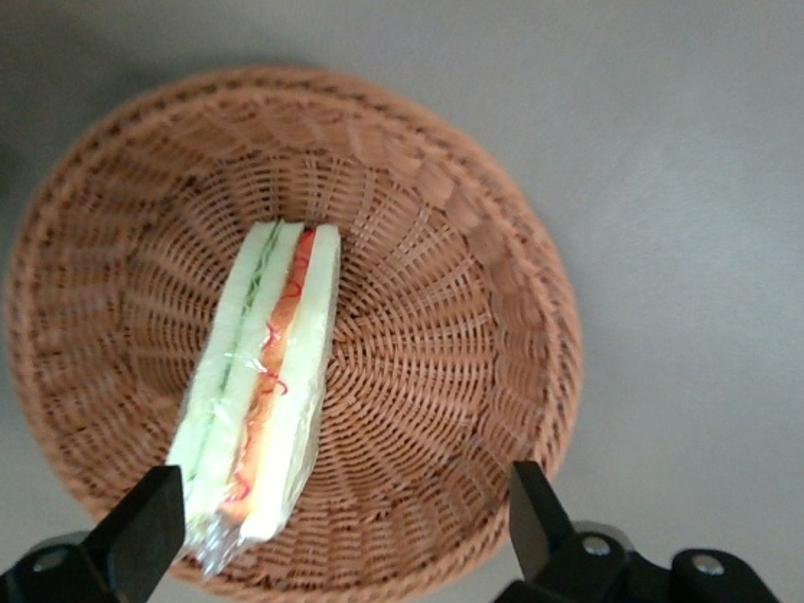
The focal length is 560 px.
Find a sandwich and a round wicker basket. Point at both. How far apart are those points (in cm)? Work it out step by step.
Sandwich: pixel (260, 383), depth ≈ 24.3 cm
Round wicker basket: pixel (451, 290), depth ≈ 30.6 cm
Difference across the image ≈ 9.5 cm
Depth difference = 30.6 - 24.3 = 6.3 cm
Distance = √(difference across the image² + depth difference²) = √(9.5² + 6.3²) = 11.4 cm
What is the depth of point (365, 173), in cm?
29.7
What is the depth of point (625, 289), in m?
0.313
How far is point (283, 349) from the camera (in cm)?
25.1
